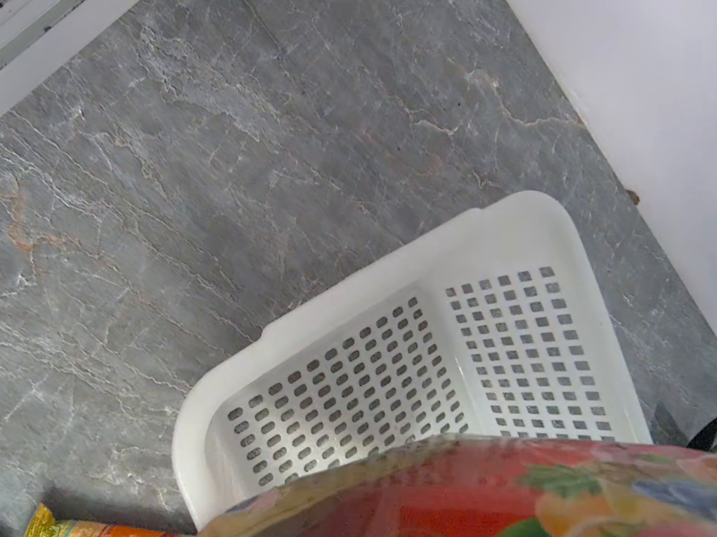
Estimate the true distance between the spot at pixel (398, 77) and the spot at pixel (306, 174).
About 113 mm

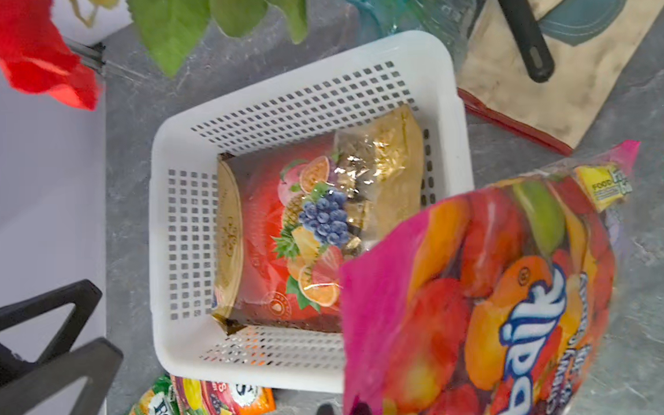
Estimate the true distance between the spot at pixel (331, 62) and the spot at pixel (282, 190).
About 133 mm

